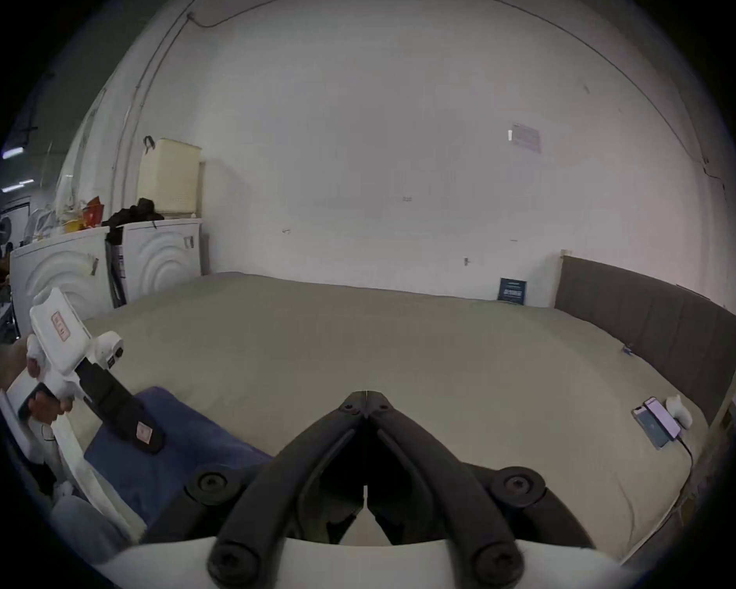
d_depth(pixel column 361, row 196, pixel column 190, row 335) (cm): 61.0
range offset pixel column 242, row 271 behind pixel column 443, row 243 (cm): 17.8
camera-to-pixel column 539, row 306 distance (cm): 108.7
front-most of pixel column 200, row 341, pixel column 241, row 152: pixel column 200, row 341
distance pixel column 242, row 271 to pixel column 200, row 341 (cm): 93.8
line length pixel column 443, row 243 to pixel column 190, row 335 (cm): 112.7
